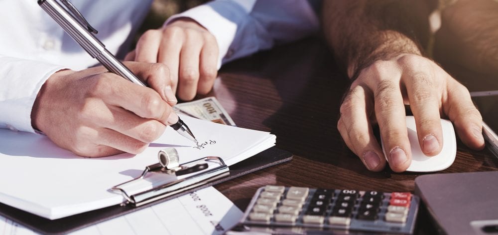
Find out if the metal clipboard clip at column 171, row 177 is farther than 85 cm from the camera
Return JSON.
Answer:
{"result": false}
Find out if the white computer mouse at column 433, row 160 is farther than 40 cm from the camera
Return JSON.
Answer:
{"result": true}
Find out if the hundred dollar bill at column 205, row 111 is farther than 40 cm from the camera
Return JSON.
Answer:
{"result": true}
Find out if the point at column 265, row 198 is farther than 30 cm from the camera
Return JSON.
Answer:
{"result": true}
